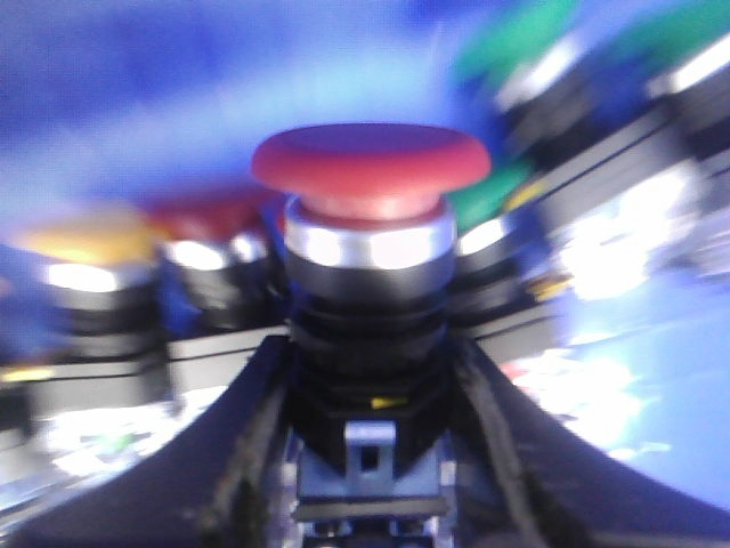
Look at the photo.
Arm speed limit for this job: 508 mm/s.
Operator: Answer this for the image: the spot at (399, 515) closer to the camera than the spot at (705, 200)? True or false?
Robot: true
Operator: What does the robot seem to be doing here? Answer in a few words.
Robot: Gripping a push button
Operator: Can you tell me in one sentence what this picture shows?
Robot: Two dark gripper fingers hold a red mushroom-shaped push button with a metallic collar, while other yellow, red and green buttons appear blurred behind it on a blue background.
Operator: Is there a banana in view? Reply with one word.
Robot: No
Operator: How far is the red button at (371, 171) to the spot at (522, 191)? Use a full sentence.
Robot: The direct distance between the red button at (371, 171) and the spot at (522, 191) works out to 82 millimeters.
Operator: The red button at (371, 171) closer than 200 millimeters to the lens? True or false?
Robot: true
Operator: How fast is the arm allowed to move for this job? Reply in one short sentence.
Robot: The arm may move at up to 508 mm/s.
